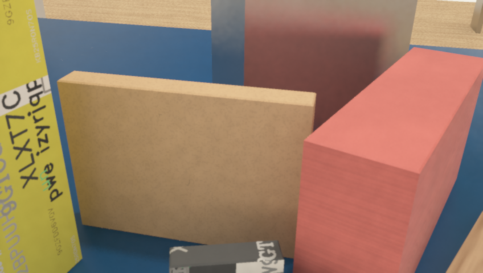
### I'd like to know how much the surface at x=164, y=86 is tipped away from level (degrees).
0

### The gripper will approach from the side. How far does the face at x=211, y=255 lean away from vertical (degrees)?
90

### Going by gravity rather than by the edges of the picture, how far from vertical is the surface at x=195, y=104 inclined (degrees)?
0

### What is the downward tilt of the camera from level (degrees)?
27

